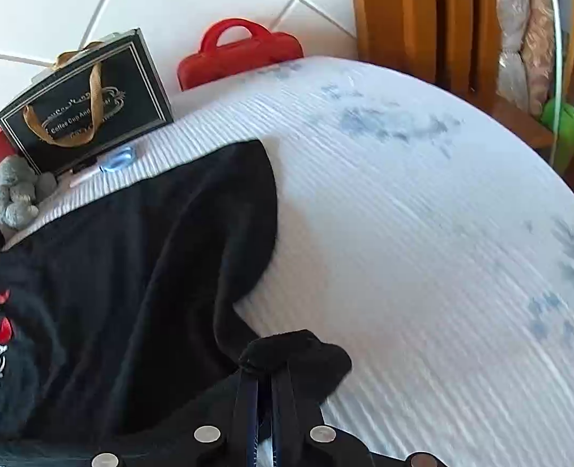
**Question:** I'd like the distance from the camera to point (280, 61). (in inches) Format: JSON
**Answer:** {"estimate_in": 27}

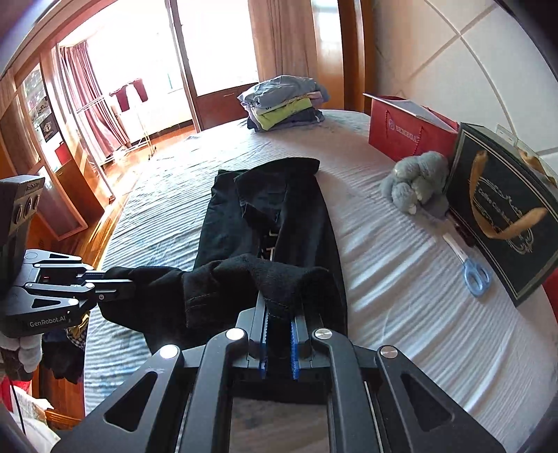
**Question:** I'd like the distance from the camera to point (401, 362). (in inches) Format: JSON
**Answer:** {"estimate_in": 2}

